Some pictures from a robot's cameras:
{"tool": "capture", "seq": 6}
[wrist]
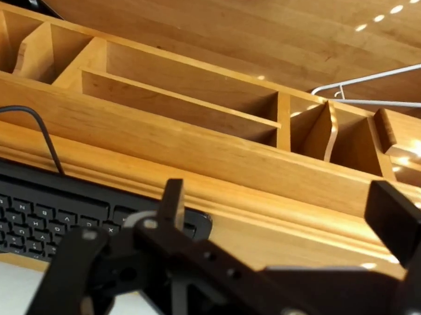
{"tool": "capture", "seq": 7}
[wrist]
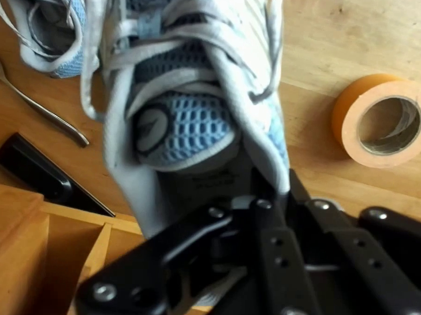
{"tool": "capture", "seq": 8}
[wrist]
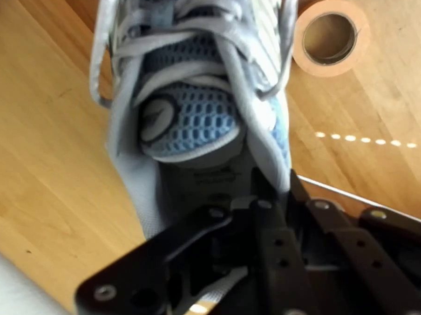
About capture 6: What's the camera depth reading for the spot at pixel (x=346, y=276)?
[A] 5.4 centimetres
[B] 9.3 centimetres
[B]
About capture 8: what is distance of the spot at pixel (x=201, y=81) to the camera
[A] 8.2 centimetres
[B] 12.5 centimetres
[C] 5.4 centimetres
[B]
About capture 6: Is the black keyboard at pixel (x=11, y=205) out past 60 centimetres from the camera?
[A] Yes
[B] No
[B]
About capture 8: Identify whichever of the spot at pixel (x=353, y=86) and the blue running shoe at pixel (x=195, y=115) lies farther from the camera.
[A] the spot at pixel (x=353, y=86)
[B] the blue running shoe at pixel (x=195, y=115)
[A]
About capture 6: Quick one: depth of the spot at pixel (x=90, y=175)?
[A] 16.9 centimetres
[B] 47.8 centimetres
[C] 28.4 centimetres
[C]
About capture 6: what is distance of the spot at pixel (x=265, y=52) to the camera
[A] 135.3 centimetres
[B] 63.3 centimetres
[B]
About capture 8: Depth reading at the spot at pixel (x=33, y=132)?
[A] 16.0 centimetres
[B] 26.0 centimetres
[B]
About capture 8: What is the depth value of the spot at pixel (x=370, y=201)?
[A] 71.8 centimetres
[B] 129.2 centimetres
[A]
